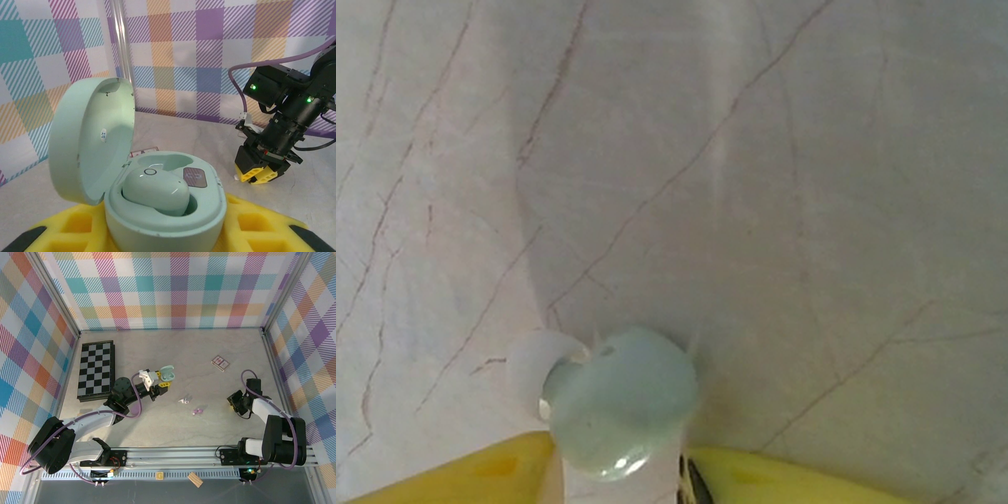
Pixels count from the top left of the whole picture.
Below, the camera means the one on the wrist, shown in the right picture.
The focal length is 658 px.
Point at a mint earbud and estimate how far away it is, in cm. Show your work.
Position in the image: (620, 400)
Endpoints: (554, 437), (692, 365)
Size in pixels = sqrt((692 - 554)^2 + (437 - 365)^2) = 156 px
Actual size ≈ 2.1 cm
Distance from the camera = focal length * actual size / size in pixels = 658 * 2.1 / 156 = 8.9 cm
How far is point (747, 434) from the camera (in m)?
0.085
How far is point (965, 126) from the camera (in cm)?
6.0
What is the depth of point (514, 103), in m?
0.084
